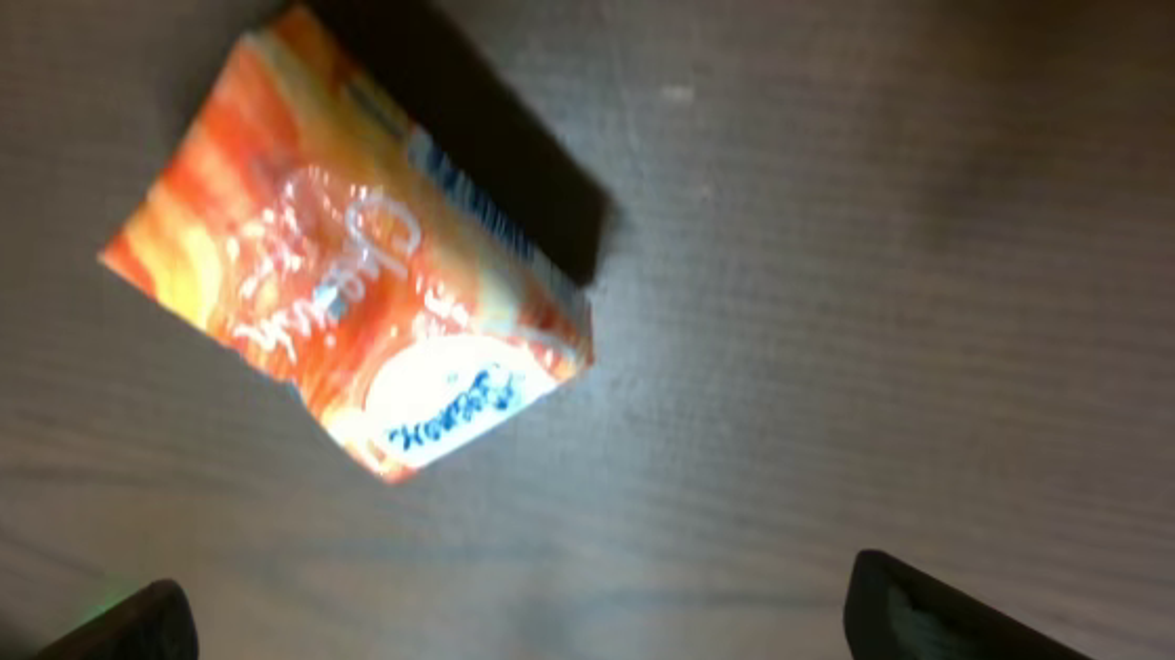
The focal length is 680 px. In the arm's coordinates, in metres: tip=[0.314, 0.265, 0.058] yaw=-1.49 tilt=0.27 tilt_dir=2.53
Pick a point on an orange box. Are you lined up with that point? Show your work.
Orange box: pixel (314, 238)
Going straight down, the gripper lands at: (558, 350)
Gap right in the image ≈ -0.036 m
Gap up in the image ≈ 0.040 m
Image right, in the arm's axes = (cos(yaw), sin(yaw)) = (cos(-1.49), sin(-1.49)) = (0.081, -0.997)
Image up, in the arm's axes = (-sin(yaw), cos(yaw)) = (0.997, 0.081)
Move = gap right × image right + gap up × image up = -0.036 × (0.081, -0.997) + 0.040 × (0.997, 0.081) = (0.037, 0.039) m
Target = tip + move = (0.314, 0.265) + (0.037, 0.039) = (0.351, 0.304) m
Distance to move = √(0.037² + 0.039²) = 0.054 m
Lined up (within 0.02 m)? 0.054 ≥ 0.02, so no
